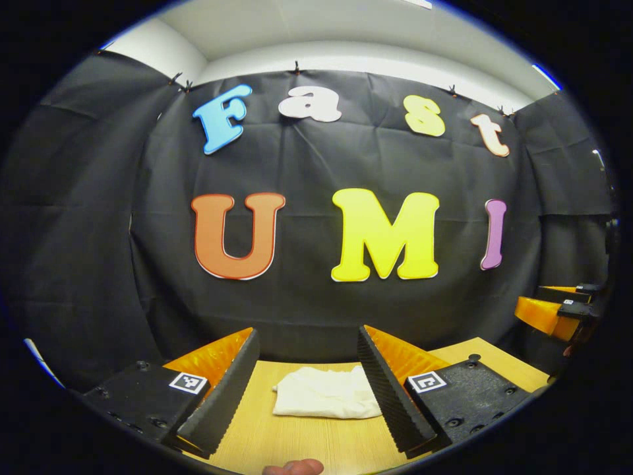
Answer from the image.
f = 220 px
Quick one: depth of the white garment at 328,394 in metres?

0.389 metres

How far from the camera would you say point 331,297 is in metres?

0.574 metres

Work out how far the white garment at 328,394 is from point 389,318. (in metres)

0.315 metres

What distance is point 467,148 from the camera at in metres?

0.589 metres

Not the pixel distance, the real one: how far is point 331,297 from point 396,187 in metres?

0.416 metres

depth of point 389,318
(in metres)

0.576 metres

How far apart, point to point, are point 372,171 and point 384,312 in metres?

0.481 metres

Tell me how far into the scene point 396,187 sits, measured from the camera. (in metres)

0.589 metres

